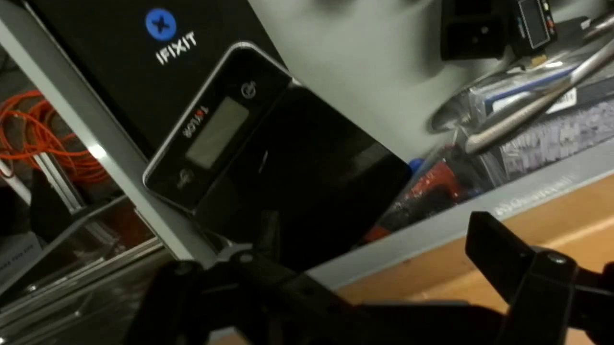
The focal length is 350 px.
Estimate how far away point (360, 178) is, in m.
0.309
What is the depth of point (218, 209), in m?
0.298
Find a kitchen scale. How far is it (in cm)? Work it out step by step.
Position in the image: (282, 178)
Edges: (188, 106), (362, 237)
Span in pixels = sqrt((362 - 188)^2 + (237 - 106)^2) = 218 px
Actual span: about 19.1 cm
Depth = focal length * actual span / span in pixels = 350 * 19.1 / 218 = 30.7 cm
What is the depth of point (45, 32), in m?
0.263
